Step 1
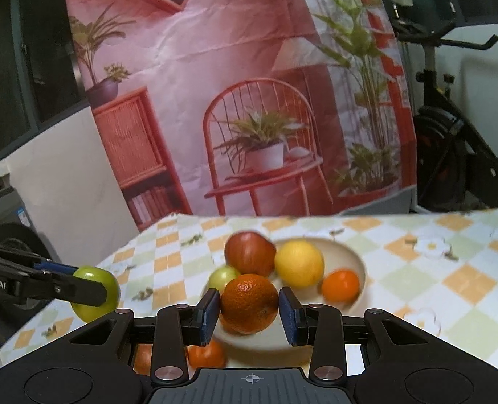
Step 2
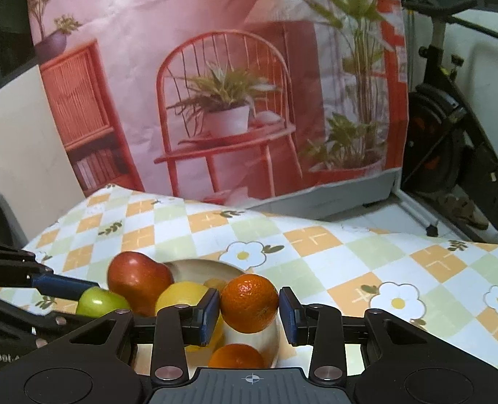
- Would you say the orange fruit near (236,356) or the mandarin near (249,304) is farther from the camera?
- Ranking the orange fruit near (236,356) and the mandarin near (249,304) by depth, the farther comes out as the orange fruit.
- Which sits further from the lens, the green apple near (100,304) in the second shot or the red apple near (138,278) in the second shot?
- Measured from the camera, the farther of the red apple near (138,278) in the second shot and the green apple near (100,304) in the second shot is the red apple.
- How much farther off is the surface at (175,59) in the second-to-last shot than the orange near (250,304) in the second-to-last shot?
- Subtracting the depth of the orange near (250,304) in the second-to-last shot from that of the surface at (175,59) in the second-to-last shot gives 0.681m.
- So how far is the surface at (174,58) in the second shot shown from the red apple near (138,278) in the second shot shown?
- The actual distance between the surface at (174,58) in the second shot shown and the red apple near (138,278) in the second shot shown is close to 0.687m.
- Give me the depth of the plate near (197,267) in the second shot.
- The plate near (197,267) in the second shot appears at a camera distance of 0.273m.
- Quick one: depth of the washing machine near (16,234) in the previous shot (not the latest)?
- Along the camera's viewing axis, the washing machine near (16,234) in the previous shot (not the latest) is 0.897m out.
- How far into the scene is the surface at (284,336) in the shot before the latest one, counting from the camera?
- The distance from the camera to the surface at (284,336) in the shot before the latest one is 0.250m.
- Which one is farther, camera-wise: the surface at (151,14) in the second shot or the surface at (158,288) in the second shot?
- Depth comparison of the surface at (151,14) in the second shot and the surface at (158,288) in the second shot: the farther is the surface at (151,14) in the second shot.
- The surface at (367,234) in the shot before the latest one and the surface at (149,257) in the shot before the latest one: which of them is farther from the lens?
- Comparing the surface at (149,257) in the shot before the latest one and the surface at (367,234) in the shot before the latest one, the more distant object is the surface at (149,257) in the shot before the latest one.
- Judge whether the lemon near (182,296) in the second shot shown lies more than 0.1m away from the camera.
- yes
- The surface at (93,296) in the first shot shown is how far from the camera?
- The surface at (93,296) in the first shot shown appears at a camera distance of 0.169m.
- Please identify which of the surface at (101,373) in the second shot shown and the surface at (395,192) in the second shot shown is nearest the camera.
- For the surface at (101,373) in the second shot shown versus the surface at (395,192) in the second shot shown, closer to the camera is the surface at (101,373) in the second shot shown.
